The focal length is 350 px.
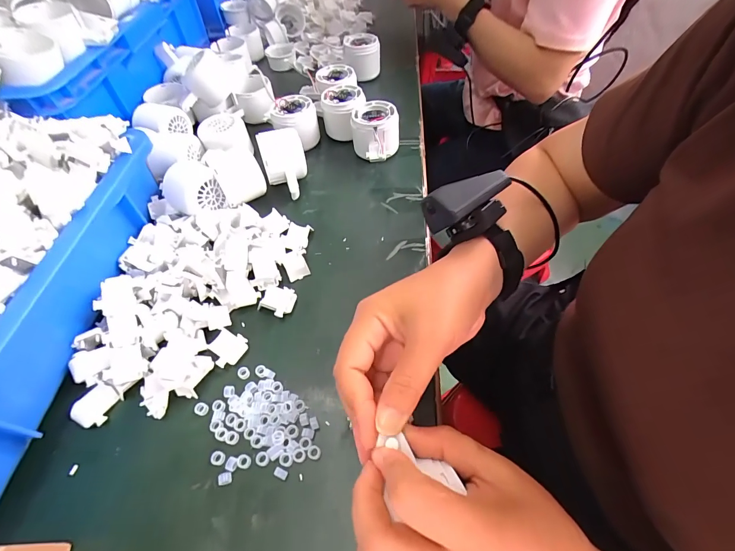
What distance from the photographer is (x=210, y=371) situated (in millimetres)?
287

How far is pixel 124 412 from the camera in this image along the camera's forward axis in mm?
279

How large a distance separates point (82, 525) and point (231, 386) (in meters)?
0.124

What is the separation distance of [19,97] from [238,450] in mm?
401

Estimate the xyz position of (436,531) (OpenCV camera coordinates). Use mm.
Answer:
(30, 112, 154)

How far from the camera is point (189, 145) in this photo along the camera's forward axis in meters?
0.417

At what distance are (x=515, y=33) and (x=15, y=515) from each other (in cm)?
78.2

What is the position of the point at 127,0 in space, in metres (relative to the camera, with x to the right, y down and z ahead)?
(-0.311, -0.355, 0.455)

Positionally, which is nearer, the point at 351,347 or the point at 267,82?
the point at 351,347

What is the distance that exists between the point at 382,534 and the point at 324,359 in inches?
6.21

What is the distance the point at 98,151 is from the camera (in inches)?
12.84

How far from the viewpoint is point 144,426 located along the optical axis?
0.272 metres

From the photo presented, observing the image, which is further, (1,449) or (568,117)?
(568,117)

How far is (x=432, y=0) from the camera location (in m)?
0.705

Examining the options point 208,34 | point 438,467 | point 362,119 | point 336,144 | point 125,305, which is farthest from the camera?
point 208,34

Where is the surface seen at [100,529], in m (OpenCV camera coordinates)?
(-0.180, 0.171, 0.237)

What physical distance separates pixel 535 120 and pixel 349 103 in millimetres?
453

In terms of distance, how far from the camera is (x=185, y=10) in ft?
1.881

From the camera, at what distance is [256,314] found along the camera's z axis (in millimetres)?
329

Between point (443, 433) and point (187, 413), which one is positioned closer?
point (443, 433)

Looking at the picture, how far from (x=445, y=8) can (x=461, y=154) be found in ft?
1.159

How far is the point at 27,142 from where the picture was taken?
307 millimetres

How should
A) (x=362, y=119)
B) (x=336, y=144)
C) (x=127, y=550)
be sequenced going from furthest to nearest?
(x=336, y=144) > (x=362, y=119) > (x=127, y=550)
